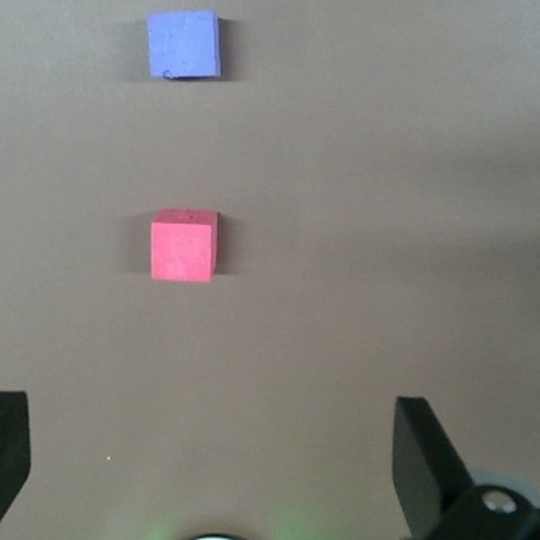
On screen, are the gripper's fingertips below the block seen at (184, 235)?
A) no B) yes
B
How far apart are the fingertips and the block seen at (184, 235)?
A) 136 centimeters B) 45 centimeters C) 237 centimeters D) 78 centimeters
B
